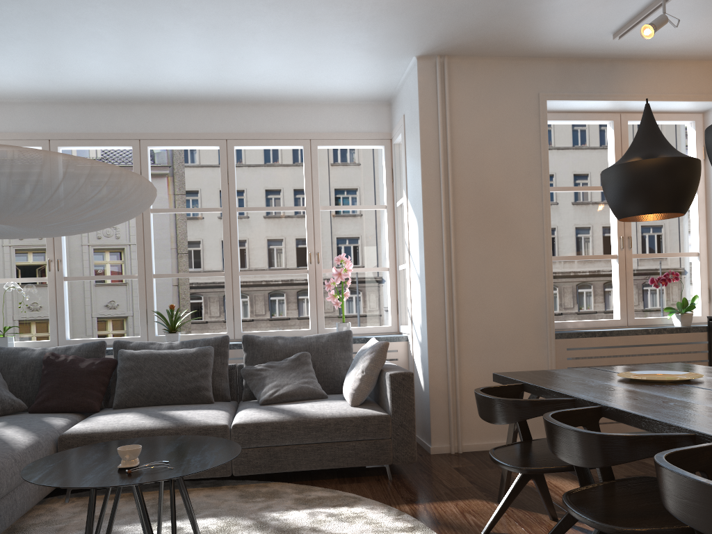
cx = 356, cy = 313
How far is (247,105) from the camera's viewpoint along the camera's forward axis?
5.08 meters

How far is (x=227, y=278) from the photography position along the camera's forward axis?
5.06 m

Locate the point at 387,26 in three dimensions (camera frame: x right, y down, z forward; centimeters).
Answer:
(20, -178, 382)

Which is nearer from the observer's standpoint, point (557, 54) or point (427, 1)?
point (427, 1)

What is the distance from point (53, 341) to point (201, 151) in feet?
191

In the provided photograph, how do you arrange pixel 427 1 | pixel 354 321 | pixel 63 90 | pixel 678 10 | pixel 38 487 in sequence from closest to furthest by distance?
pixel 38 487 → pixel 427 1 → pixel 678 10 → pixel 63 90 → pixel 354 321

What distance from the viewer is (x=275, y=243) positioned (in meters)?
59.2

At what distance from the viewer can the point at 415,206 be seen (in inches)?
178

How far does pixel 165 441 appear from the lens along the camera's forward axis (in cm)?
283

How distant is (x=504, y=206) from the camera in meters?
4.39

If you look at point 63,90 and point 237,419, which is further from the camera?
point 63,90

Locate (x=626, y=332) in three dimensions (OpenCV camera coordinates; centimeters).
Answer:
(199, 14, 452)

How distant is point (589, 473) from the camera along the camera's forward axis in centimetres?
238

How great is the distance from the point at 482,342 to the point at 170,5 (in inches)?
114

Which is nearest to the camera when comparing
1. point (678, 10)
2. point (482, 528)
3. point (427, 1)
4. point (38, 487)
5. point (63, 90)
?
point (482, 528)

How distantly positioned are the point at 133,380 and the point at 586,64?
3.92 meters

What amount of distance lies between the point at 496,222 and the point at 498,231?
0.07 meters

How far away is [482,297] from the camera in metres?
4.38

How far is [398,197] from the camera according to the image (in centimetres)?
1618

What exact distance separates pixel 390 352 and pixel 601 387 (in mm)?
2464

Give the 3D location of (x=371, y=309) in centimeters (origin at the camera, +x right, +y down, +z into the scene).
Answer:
(147, -39, 5782)

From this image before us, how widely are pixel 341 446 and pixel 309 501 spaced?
1.42 ft

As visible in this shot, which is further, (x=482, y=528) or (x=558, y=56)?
(x=558, y=56)
